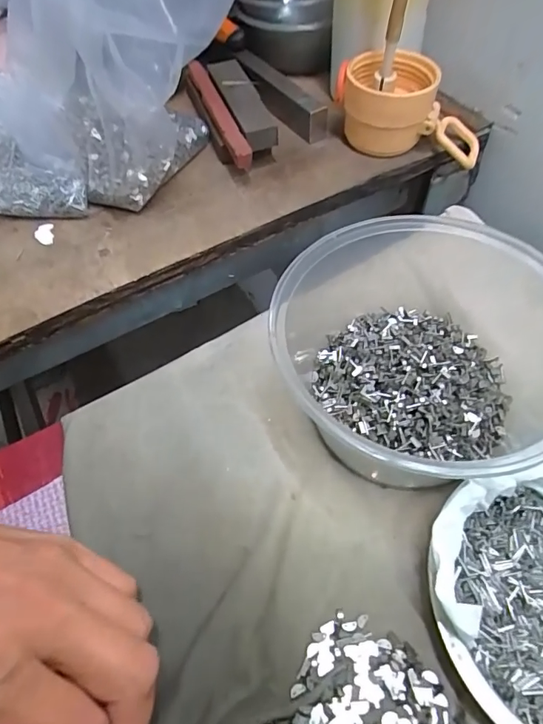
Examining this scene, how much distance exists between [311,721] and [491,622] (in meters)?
0.08

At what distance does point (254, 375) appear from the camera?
272 millimetres

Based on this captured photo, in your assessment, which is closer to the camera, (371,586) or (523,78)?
(371,586)

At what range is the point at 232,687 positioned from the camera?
0.19 meters

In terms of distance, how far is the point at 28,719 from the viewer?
13.6 cm

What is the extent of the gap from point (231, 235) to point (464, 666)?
25.7cm

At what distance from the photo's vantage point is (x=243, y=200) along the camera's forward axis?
32.5 cm

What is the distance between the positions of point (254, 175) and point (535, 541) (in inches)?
11.24

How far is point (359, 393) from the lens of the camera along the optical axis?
0.25 metres

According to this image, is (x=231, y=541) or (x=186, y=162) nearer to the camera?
(x=231, y=541)

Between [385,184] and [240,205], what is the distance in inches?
4.37

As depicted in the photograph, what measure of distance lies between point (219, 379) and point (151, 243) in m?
0.11

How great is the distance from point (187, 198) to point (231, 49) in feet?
0.52

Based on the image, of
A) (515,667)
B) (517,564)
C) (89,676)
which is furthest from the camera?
(517,564)

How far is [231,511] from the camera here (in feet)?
0.76

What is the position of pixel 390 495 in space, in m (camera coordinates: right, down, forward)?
(0.062, 0.069, 0.241)

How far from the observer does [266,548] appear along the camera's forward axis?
0.21 m

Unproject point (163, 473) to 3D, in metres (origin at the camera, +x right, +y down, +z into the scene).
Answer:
(-0.058, 0.059, 0.247)

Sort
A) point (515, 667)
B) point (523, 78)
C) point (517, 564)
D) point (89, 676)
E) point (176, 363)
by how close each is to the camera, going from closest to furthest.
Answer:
point (89, 676) → point (515, 667) → point (517, 564) → point (176, 363) → point (523, 78)

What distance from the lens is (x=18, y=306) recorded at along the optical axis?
0.28 metres

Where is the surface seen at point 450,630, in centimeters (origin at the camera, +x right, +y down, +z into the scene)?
(7.1, 10.6, 18.3)

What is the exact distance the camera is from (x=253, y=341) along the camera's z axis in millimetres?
292

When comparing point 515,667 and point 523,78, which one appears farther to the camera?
point 523,78
